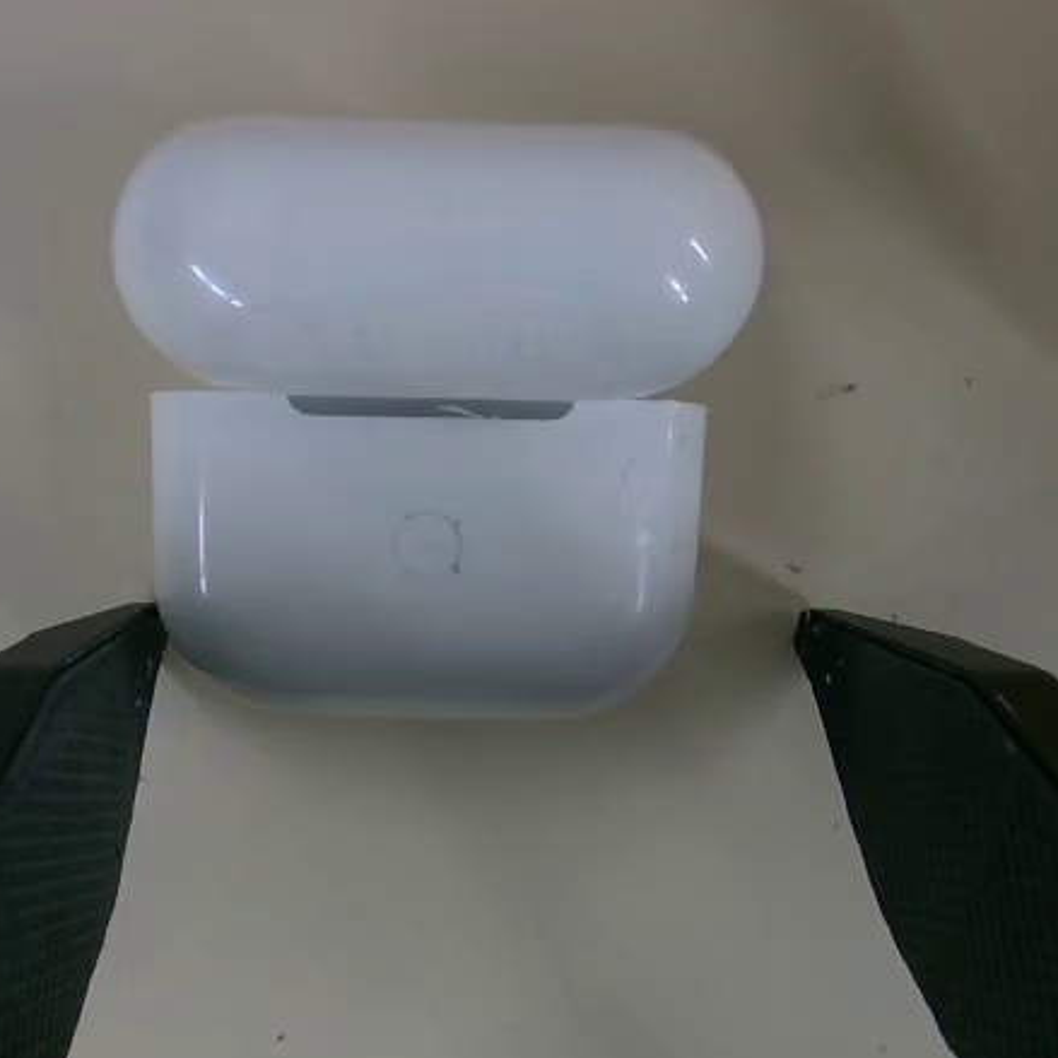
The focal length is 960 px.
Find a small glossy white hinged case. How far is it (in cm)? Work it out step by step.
Position in the image: (437, 512)
Opposite edges: (423, 711), (441, 126)
Size in pixels = sqrt((441 - 423)^2 + (711 - 126)^2) = 585 px
Physical size ≈ 4.9 cm
Depth = focal length * physical size / size in pixels = 960 * 4.9 / 585 = 8.0 cm
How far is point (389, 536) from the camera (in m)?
0.083
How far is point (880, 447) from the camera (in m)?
0.096
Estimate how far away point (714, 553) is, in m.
0.098
